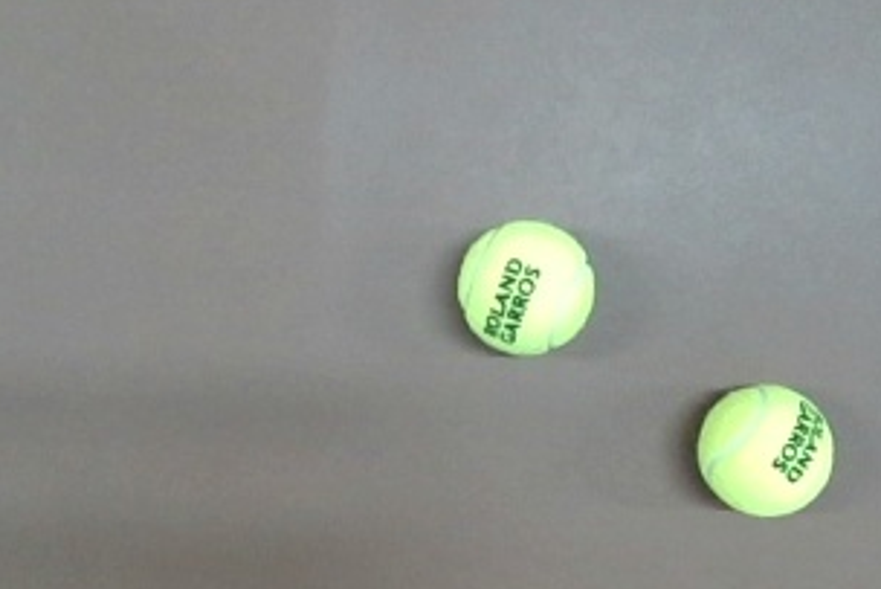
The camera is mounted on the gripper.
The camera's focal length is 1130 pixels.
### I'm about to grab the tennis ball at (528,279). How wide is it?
I'd say 0.066 m.

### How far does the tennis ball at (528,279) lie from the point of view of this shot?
It's roughly 0.543 m from the lens.

